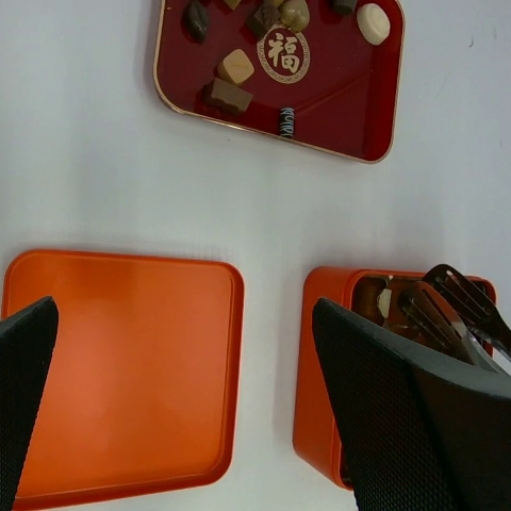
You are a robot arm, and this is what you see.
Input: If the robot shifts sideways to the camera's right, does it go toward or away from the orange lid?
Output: Away from
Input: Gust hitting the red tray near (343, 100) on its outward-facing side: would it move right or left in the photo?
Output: Left
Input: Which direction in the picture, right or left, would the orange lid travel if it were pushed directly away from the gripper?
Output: Left
